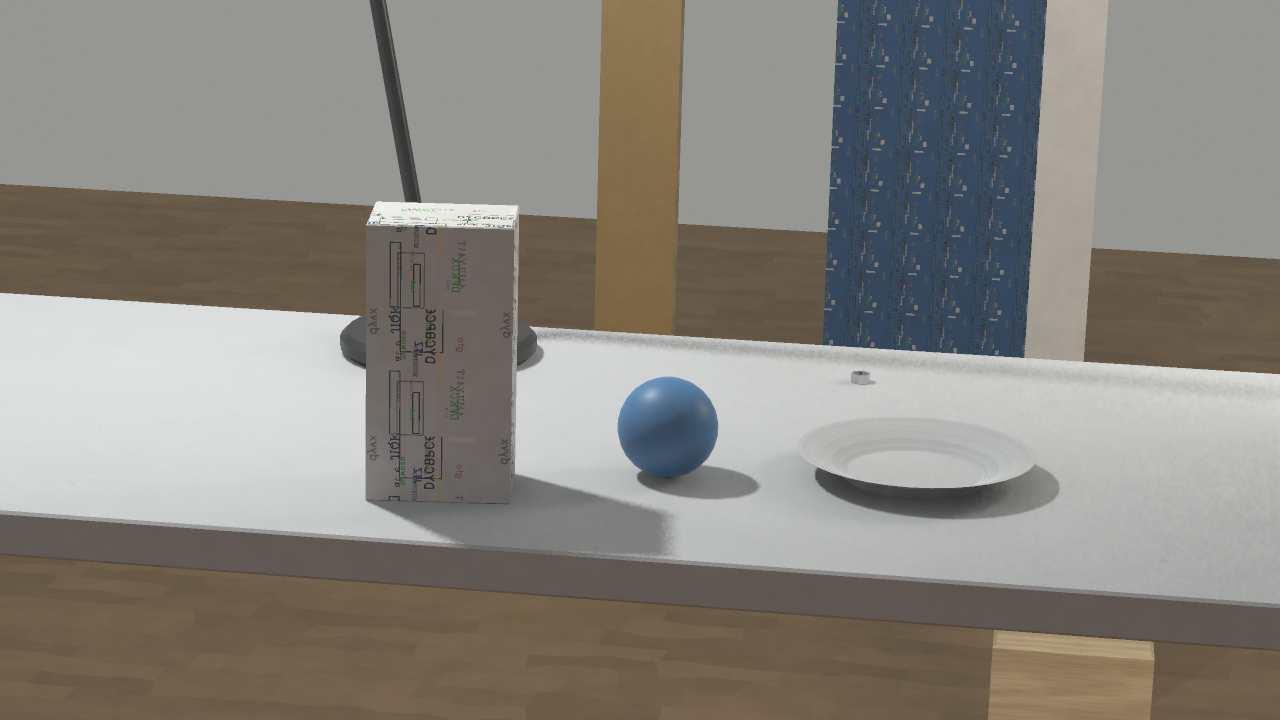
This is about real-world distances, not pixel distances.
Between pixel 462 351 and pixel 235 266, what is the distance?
4.375 m

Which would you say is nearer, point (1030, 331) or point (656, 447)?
point (656, 447)

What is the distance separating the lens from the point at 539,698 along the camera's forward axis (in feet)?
13.150

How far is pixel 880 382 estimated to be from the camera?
7.325 feet

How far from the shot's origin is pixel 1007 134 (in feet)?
16.567

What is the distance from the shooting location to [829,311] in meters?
5.174

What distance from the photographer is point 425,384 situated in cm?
191.5

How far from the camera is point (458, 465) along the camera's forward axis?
1929 millimetres

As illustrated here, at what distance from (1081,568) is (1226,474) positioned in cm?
23.4

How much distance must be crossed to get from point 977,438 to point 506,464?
0.341 m

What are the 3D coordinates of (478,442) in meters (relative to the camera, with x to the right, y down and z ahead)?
(-0.103, 0.053, 1.925)

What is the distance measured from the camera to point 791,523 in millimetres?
1915

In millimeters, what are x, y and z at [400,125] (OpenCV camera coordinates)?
(-177, -174, 2236)

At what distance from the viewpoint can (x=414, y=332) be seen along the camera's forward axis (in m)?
1.905

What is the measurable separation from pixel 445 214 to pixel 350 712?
6.941 feet

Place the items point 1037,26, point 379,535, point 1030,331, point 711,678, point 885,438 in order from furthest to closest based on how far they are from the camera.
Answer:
point 1037,26 → point 711,678 → point 1030,331 → point 885,438 → point 379,535

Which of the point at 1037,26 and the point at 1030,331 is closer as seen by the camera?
the point at 1030,331
